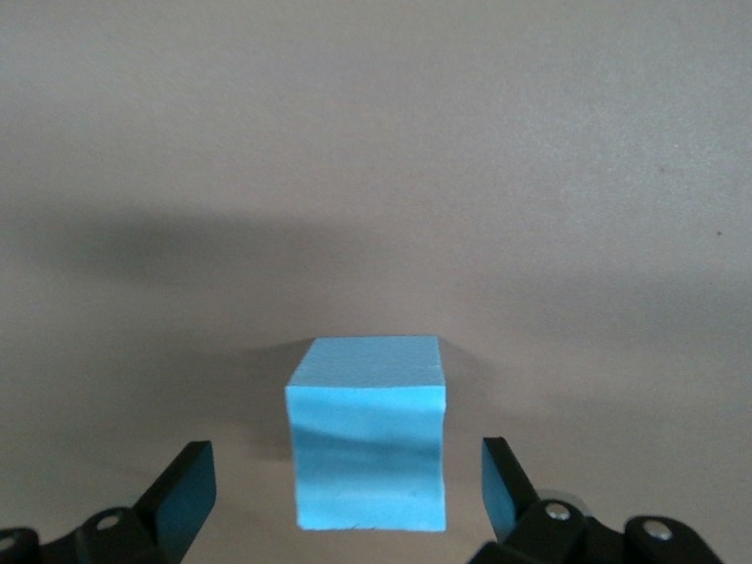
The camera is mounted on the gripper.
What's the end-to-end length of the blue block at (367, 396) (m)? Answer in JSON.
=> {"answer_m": 0.08}
